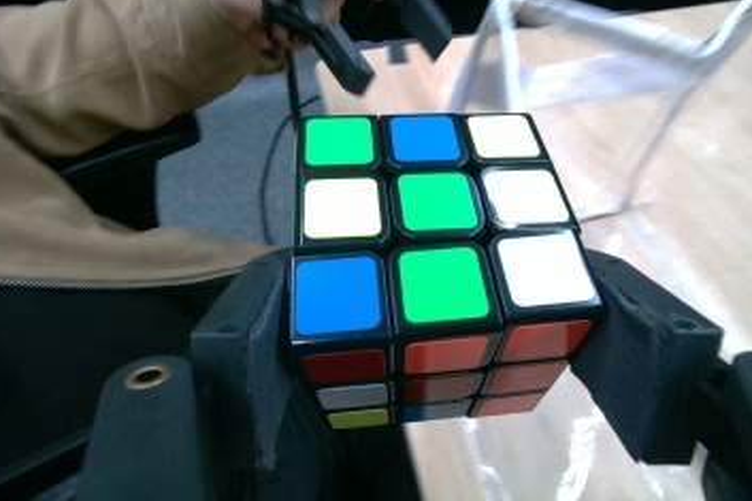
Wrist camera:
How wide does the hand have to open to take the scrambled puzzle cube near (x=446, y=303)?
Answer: About 54 millimeters.
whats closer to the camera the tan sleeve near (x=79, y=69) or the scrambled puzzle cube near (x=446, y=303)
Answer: The scrambled puzzle cube.
